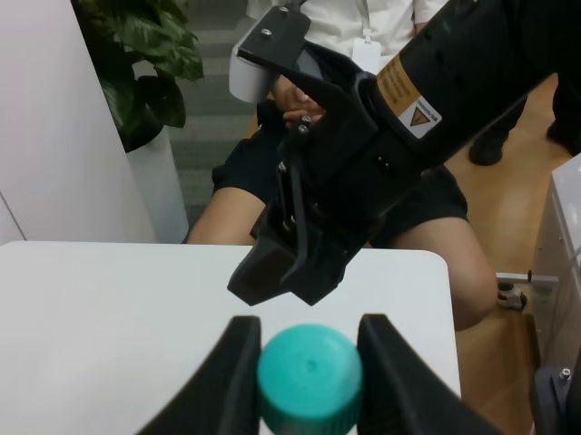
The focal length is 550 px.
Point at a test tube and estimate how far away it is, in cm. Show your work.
Position in the image: (310, 381)
Edge pixels: (257, 379), (361, 379)
Size in the image = 361 - 257 = 104 px
Actual size ~ 2.0 cm
Depth = focal length * actual size / size in the image = 550 * 2.0 / 104 = 10.6 cm
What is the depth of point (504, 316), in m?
1.571
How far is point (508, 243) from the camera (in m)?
1.803
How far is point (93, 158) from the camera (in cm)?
99.7
